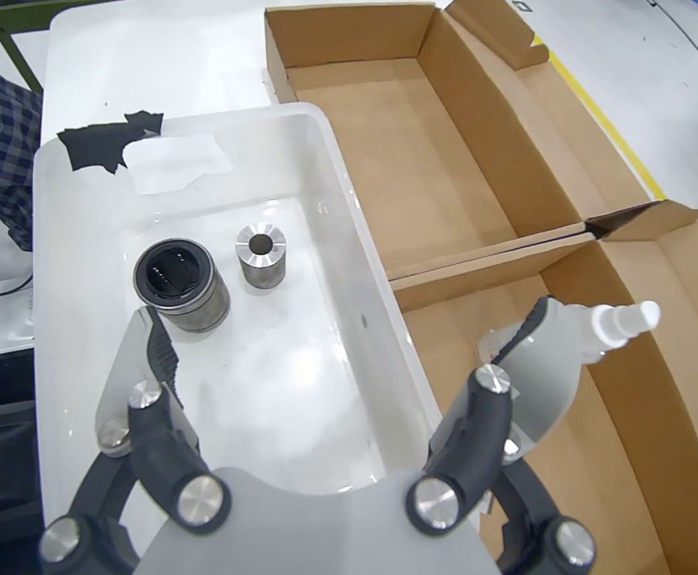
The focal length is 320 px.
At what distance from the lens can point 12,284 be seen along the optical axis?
46.4 centimetres

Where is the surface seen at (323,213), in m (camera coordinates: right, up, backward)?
(-0.024, 0.062, -0.268)

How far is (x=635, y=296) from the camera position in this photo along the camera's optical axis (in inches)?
10.38

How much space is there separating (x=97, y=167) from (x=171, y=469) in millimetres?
239

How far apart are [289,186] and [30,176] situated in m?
0.351

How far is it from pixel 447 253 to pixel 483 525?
23.4 centimetres

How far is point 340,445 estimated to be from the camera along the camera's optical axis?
24.7 centimetres

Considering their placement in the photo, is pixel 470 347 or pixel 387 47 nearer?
pixel 470 347

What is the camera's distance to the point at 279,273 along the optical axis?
0.264 meters

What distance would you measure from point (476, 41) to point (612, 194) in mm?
274

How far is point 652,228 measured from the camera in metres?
0.321

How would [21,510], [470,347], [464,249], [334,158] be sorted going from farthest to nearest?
[21,510], [464,249], [470,347], [334,158]

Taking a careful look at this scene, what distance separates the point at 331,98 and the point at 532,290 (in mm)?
312

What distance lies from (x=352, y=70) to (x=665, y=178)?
1.886 metres

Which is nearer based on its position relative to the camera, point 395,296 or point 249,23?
point 395,296

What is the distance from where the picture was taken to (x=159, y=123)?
20.1 cm

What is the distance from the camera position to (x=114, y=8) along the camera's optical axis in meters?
0.375

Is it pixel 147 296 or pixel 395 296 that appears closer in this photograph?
pixel 147 296

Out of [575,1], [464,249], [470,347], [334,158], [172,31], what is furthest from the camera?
[575,1]

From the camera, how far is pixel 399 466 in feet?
0.728

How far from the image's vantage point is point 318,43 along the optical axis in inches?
14.14

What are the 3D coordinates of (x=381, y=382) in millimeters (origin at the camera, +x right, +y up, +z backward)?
(21, -68, -223)

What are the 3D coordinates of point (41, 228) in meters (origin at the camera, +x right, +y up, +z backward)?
(-0.184, 0.035, -0.169)
